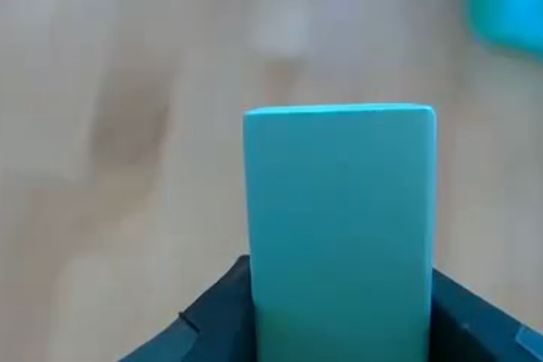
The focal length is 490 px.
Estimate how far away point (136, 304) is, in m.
0.306
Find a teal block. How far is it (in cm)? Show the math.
Position in the image: (340, 157)
Edge pixels: (252, 278), (430, 278)
Apparent span = 430 - 252 = 178 px
Physical span ~ 3.1 cm
Distance = focal length * physical span / apparent span = 490 * 3.1 / 178 = 8.5 cm
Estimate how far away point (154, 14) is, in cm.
36.2
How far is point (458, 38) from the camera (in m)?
0.460
